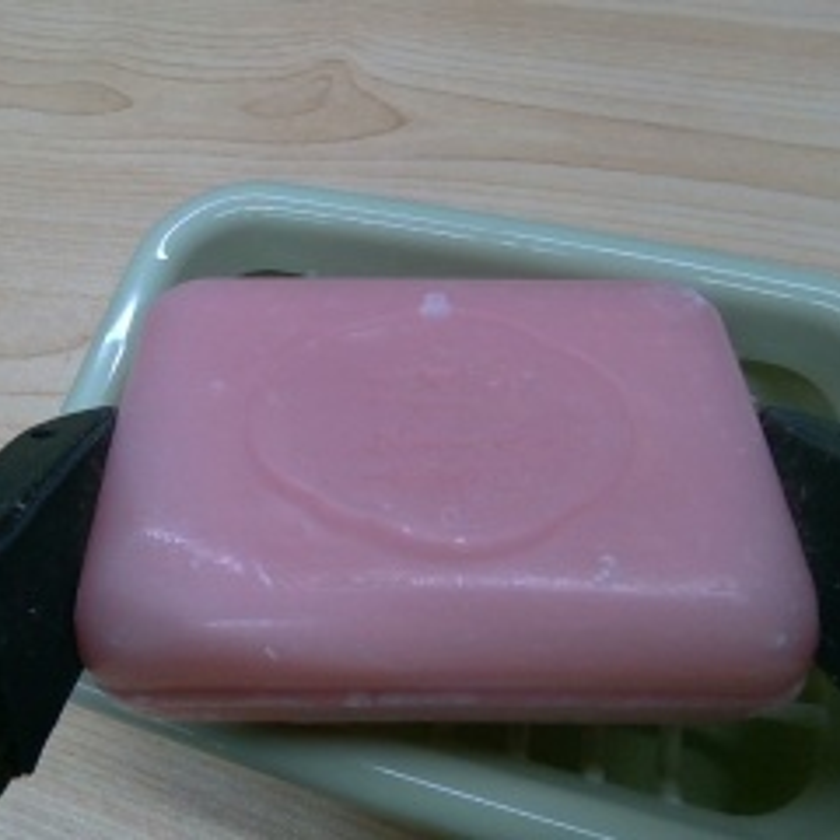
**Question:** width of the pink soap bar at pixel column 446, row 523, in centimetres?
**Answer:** 4.7 cm

